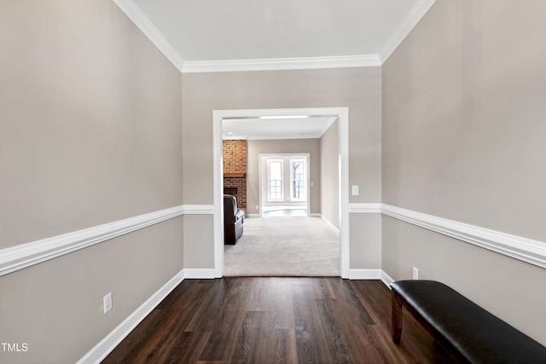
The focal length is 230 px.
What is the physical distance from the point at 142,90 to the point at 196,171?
1.13 m

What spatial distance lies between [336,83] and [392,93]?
0.67 meters

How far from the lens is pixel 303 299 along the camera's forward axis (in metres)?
2.41

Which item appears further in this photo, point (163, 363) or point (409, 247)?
point (409, 247)

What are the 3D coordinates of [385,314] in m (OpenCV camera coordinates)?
(1.02, 1.21, 2.13)

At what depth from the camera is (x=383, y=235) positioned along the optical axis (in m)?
2.87

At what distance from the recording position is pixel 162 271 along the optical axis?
2484mm

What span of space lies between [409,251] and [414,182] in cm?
68

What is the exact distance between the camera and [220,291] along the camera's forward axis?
8.64ft

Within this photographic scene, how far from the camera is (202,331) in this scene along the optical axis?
1930 mm

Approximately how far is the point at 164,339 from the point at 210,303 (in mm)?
588

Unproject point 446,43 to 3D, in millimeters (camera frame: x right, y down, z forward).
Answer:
(1269, -1010, 1708)

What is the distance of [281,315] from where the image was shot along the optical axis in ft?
6.97

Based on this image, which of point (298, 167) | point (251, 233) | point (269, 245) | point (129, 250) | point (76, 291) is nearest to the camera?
point (76, 291)

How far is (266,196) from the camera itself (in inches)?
416

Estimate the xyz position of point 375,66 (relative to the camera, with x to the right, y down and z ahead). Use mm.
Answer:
(1260, -1423, 2865)

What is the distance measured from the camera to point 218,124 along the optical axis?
299 centimetres

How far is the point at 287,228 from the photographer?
614cm

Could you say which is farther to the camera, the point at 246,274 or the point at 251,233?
the point at 251,233

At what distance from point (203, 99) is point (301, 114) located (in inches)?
49.8

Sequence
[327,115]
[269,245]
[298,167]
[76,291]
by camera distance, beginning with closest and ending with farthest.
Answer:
[76,291] → [327,115] → [269,245] → [298,167]

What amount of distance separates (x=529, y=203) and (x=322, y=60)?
2425 millimetres

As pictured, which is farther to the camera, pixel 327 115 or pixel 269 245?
pixel 269 245
